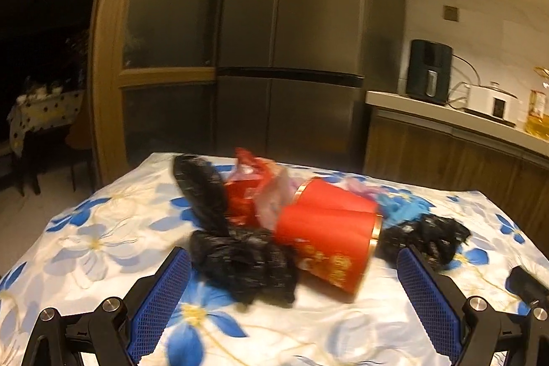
Does the red cup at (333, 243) have a width smaller than 0.1 meters? Answer in JSON.
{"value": true}
hey, quick one: which side does the black plastic bag at (436, 236) need to scoot toward to be centred horizontally in the picture? Answer in JSON.
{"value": "left"}
Pick the black plastic bag at (436, 236) as your reference: is the red cup to the left or to the right in the frame? Answer in JSON.
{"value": "left"}
